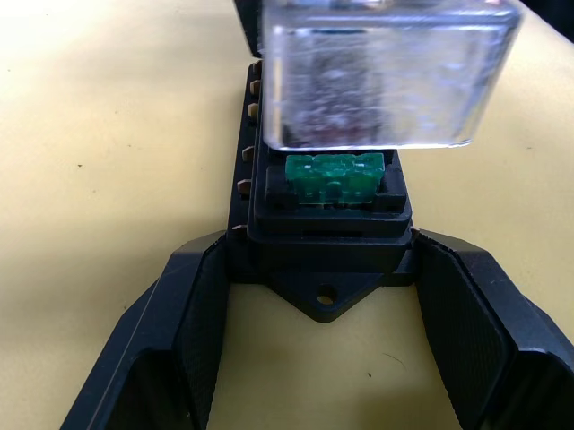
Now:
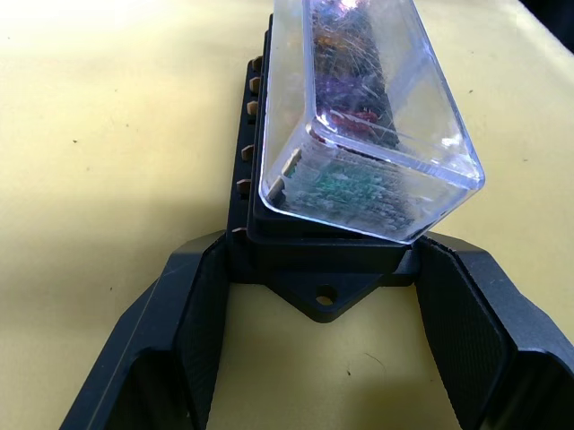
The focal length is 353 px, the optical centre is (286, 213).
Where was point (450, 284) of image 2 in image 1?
on the gripper
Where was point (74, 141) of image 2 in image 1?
[78, 164]
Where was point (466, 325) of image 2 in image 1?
on the gripper
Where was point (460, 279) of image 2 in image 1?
on the gripper
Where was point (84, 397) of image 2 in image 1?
on the gripper
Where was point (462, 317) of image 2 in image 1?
on the gripper
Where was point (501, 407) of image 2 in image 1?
on the gripper
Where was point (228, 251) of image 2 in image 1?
on the gripper
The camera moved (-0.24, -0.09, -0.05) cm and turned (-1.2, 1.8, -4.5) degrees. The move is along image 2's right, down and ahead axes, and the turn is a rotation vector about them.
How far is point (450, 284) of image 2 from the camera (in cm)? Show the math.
Match in image 1: it moves with the camera, so can't triangulate
Depth by eye ≈ 7.3 cm
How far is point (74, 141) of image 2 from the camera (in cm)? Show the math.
Match in image 1: (78, 164)
Lens distortion: small
With the camera's turn undone = (78, 164) rotated by (1.2, -1.8, 4.5) degrees = (67, 138)
Shift in x = 67 - 74 = -7 px, too small to triangulate
Depth by eye ≈ 12.7 cm
